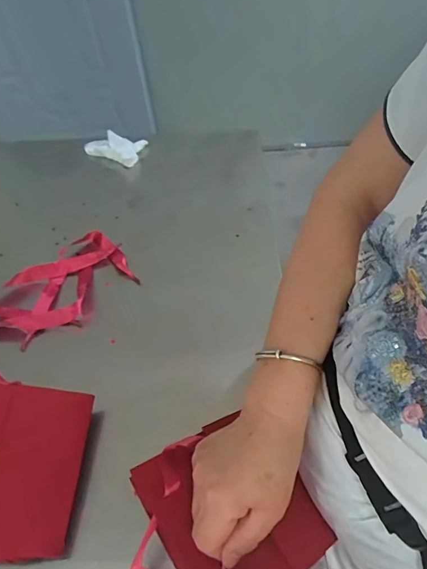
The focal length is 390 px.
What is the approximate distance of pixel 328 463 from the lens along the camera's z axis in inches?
11.57

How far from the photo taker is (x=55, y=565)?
324mm

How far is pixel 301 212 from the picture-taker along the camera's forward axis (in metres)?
0.613

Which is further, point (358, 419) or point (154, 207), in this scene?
point (154, 207)

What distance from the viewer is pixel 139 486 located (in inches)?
12.47

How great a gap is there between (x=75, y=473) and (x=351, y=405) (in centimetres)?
26.4

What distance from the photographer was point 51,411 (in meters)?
0.378

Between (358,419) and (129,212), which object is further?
(129,212)

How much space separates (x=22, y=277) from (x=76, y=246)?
3.41 inches

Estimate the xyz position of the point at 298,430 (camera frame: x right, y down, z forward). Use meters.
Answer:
(0.066, 0.112, 0.288)

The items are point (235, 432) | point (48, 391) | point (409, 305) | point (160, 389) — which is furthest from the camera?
point (160, 389)

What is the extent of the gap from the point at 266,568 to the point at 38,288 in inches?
17.34

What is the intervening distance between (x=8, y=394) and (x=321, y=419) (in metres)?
0.289

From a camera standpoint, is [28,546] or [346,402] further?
[28,546]

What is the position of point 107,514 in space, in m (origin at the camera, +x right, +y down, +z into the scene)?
(-0.099, 0.216, 0.357)

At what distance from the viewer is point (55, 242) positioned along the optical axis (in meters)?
0.604

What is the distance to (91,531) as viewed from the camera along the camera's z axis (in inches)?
13.55

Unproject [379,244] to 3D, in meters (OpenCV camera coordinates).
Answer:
(0.105, -0.025, 0.241)

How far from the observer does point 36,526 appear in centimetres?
33.1

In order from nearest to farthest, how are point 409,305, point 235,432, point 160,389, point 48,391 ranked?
1. point 409,305
2. point 235,432
3. point 48,391
4. point 160,389

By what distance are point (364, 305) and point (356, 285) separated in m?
0.028

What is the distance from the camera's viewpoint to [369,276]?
301 mm

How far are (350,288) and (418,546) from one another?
191mm
